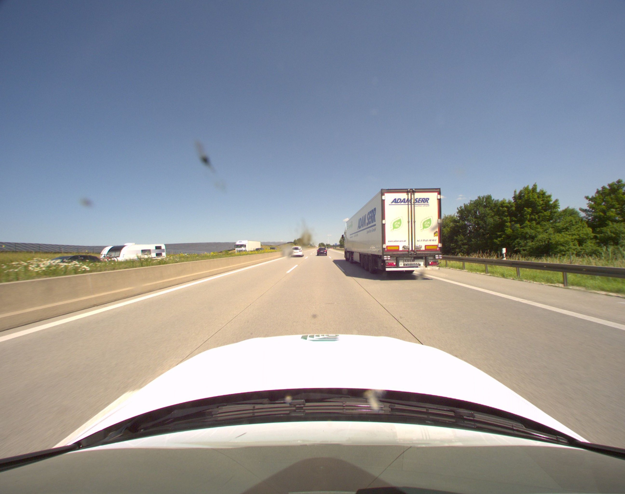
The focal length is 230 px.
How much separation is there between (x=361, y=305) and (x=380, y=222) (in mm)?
5304

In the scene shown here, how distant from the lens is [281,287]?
348 inches

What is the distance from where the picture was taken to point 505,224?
36.5 m

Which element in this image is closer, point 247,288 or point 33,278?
point 33,278

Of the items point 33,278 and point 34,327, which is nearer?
point 34,327

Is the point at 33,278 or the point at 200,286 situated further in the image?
the point at 200,286

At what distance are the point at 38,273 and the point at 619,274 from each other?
670 inches

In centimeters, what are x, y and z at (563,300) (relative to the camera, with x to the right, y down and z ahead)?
(649, 143, 615)

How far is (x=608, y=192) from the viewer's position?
27545 millimetres

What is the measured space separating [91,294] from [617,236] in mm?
39497

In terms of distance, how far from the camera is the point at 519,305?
5749 millimetres

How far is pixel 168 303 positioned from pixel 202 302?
899 mm

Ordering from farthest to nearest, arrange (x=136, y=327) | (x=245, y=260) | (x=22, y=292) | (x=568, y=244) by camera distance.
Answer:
(x=568, y=244) → (x=245, y=260) → (x=22, y=292) → (x=136, y=327)

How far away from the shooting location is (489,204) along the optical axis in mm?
41392

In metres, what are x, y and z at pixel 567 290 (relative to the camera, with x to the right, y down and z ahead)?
(7.93, 1.41, 7.40)

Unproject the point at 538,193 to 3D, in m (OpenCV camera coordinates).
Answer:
(32.90, -7.58, 34.72)

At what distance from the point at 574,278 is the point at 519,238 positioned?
30.8 m

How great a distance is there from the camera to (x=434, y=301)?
620 cm

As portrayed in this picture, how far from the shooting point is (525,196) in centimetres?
3460

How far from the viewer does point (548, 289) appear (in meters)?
7.63

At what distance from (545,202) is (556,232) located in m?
5.51

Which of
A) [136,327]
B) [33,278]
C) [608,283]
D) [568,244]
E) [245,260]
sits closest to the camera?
[136,327]

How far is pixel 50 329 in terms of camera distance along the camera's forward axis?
14.9 feet
